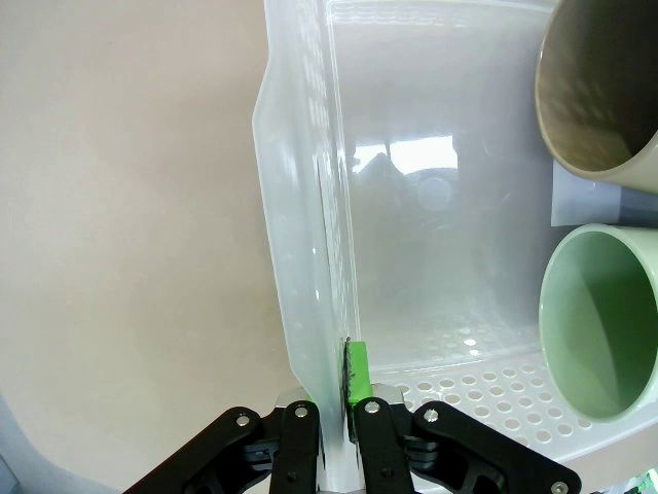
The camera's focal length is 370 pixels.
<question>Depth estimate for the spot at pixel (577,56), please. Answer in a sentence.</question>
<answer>From where the picture was taken, the spot at pixel (577,56) is about 143mm away.</answer>
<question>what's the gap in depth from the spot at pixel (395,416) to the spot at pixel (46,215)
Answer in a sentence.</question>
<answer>The spot at pixel (46,215) is more remote from the camera than the spot at pixel (395,416) by 105mm.</answer>
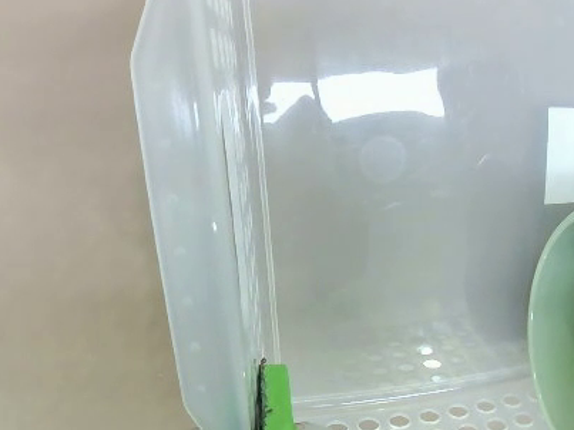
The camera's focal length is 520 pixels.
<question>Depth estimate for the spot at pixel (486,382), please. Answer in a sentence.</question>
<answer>From where the picture was taken, the spot at pixel (486,382) is about 226mm away.</answer>
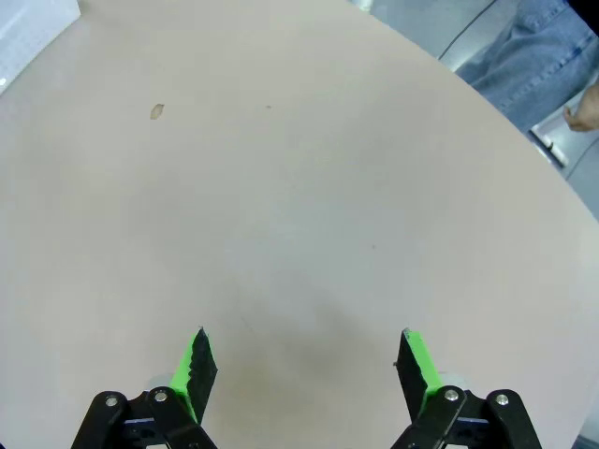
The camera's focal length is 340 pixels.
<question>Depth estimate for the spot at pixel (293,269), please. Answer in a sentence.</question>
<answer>From where the picture was taken, the spot at pixel (293,269) is about 252mm away.</answer>
